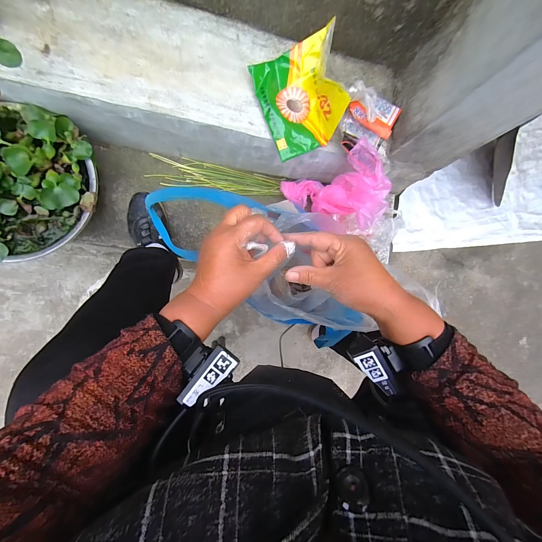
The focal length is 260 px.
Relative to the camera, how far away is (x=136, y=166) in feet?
2.297

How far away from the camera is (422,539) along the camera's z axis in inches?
5.35

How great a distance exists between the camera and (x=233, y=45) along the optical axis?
1.941 ft

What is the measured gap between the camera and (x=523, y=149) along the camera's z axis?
1084mm

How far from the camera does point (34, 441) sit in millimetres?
198

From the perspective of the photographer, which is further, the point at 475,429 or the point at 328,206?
the point at 328,206

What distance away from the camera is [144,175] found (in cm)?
70.1

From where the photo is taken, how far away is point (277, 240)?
0.320 meters

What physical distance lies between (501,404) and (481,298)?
1.030m

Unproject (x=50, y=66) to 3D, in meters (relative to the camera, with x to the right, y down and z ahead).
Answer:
(-0.440, -0.409, 0.519)

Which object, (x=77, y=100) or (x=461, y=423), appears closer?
(x=461, y=423)

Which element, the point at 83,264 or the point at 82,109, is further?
the point at 83,264

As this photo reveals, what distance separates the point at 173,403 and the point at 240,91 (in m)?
0.633

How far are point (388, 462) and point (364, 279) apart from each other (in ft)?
0.524

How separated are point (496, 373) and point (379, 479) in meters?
0.182

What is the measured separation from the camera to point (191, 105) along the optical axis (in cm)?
56.3

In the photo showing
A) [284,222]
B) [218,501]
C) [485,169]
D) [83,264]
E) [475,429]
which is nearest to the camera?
[218,501]

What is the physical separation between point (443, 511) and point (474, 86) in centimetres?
59.4

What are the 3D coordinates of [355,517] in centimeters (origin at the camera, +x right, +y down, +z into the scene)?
(5.0, 14.6, 15.3)

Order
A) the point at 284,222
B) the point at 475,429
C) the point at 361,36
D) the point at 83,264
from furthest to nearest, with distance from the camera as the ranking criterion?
the point at 83,264, the point at 361,36, the point at 284,222, the point at 475,429

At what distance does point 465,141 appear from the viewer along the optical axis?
556 mm

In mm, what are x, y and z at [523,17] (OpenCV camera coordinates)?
(363, -365, 373)

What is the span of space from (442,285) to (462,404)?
3.002ft
